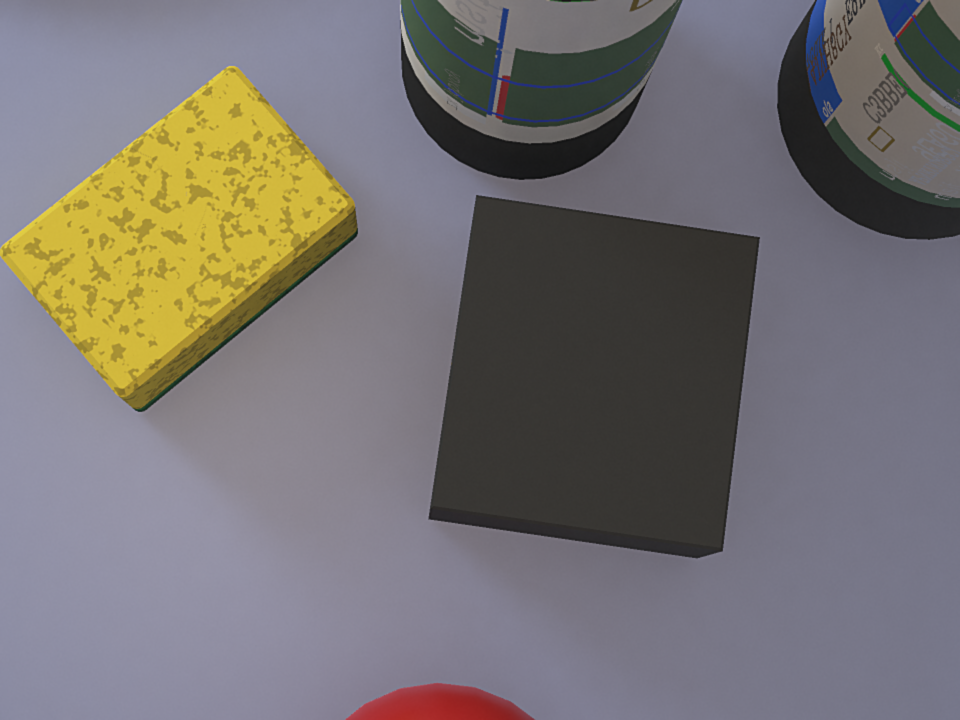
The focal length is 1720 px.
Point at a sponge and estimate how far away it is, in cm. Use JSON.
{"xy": [183, 239], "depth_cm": 48.7}
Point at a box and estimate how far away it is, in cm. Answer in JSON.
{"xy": [596, 378], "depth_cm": 47.7}
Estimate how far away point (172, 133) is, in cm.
49.2
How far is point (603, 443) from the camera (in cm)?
47.4
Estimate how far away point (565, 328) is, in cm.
47.9
